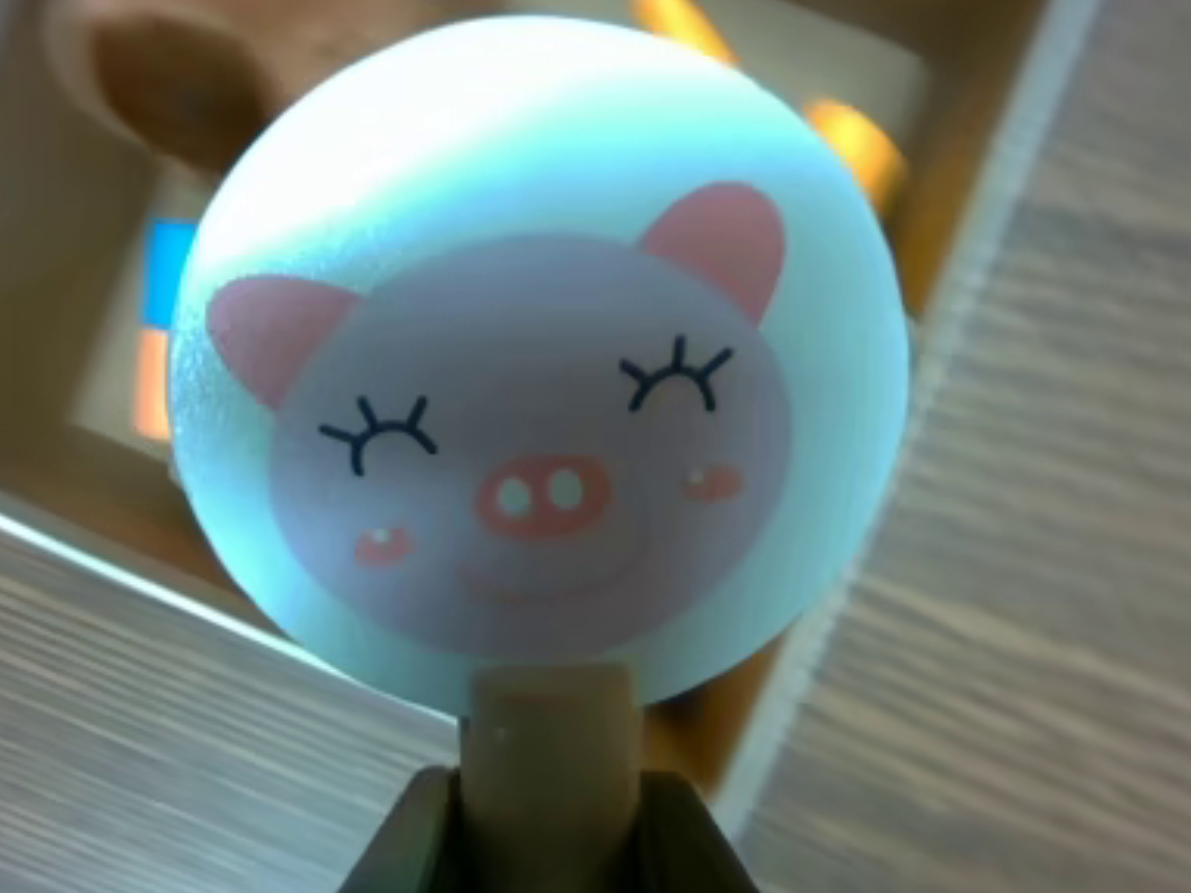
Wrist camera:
Is the pig-faced pellet drum near <536, 393>'s width under 2.3 centimetres? True or false?
false
How far off is the brown plush near <219, 1> from whoever took this picture?
16.9 centimetres
What distance is there between the pig-faced pellet drum near <536, 393> and the brown plush near <219, 1>?
13.1 centimetres
